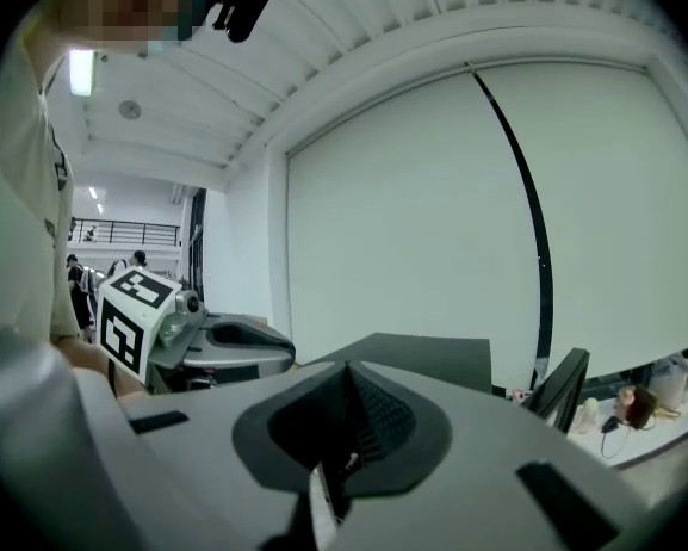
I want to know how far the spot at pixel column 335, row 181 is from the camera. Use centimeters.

Approximately 131.4 centimeters.

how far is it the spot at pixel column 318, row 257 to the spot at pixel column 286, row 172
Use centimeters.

Estimated: 106.1 centimeters.

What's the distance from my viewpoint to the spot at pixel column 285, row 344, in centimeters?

I'd estimate 18.4 centimeters.

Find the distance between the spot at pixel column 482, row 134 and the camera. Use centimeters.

I'd estimate 70.9 centimeters.

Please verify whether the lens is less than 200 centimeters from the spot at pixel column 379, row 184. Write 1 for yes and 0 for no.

1

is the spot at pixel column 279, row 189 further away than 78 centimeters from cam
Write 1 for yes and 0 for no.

1

